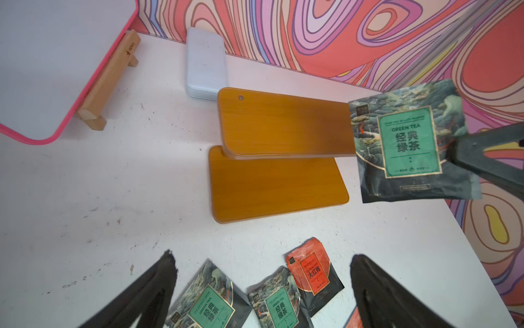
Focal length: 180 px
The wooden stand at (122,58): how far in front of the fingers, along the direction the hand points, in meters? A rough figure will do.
The wooden stand at (122,58): 0.29 meters.
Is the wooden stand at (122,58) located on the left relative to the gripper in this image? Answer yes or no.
yes
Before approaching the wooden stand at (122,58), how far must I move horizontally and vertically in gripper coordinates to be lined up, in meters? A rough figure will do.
It's 0.24 meters to the left and 0.09 meters up.
